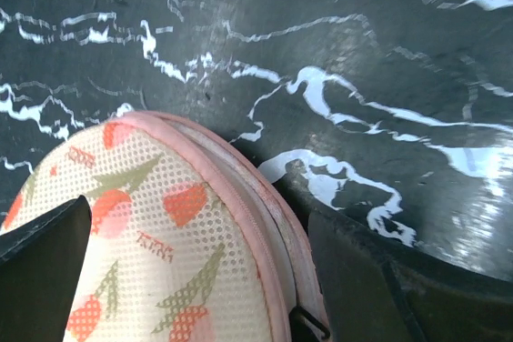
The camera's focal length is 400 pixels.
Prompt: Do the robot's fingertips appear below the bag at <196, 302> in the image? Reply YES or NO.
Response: NO.

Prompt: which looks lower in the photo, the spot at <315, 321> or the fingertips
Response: The spot at <315, 321>.

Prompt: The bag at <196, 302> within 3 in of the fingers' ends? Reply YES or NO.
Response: YES.

